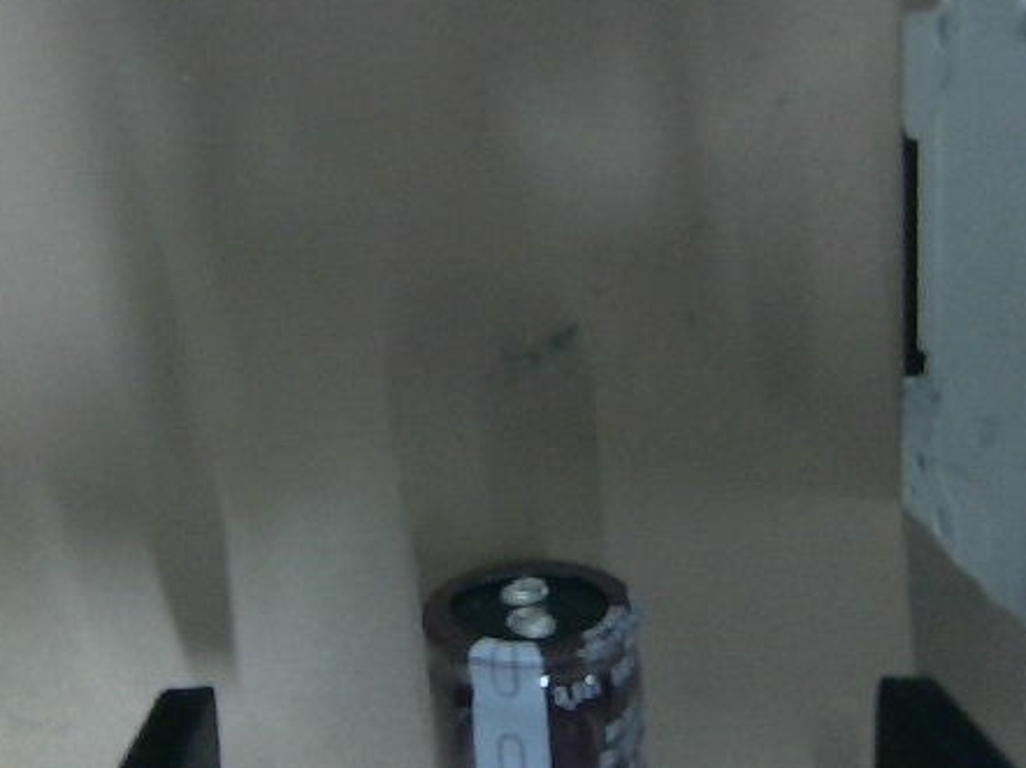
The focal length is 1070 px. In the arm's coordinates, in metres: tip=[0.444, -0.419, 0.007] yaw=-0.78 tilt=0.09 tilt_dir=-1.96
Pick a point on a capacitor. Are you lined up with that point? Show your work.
Capacitor: pixel (532, 641)
Where the gripper would land: (537, 706)
Offset right in the picture ≈ -0.003 m
Offset up in the picture ≈ 0.021 m
Picture right, in the arm's axes = (cos(yaw), sin(yaw)) = (cos(-0.78), sin(-0.78)) = (0.711, -0.703)
Picture up, in the arm's axes = (-sin(yaw), cos(yaw)) = (0.703, 0.711)
Move = offset right × picture right + offset up × picture up = -0.003 × (0.711, -0.703) + 0.021 × (0.703, 0.711) = (0.013, 0.017) m
Goal = tip + move = (0.444, -0.419) + (0.013, 0.017) = (0.457, -0.402) m
Distance to move = √(0.013² + 0.017²) = 0.021 m
Lined up (within 0.02 m)? 0.021 ≥ 0.02, so no
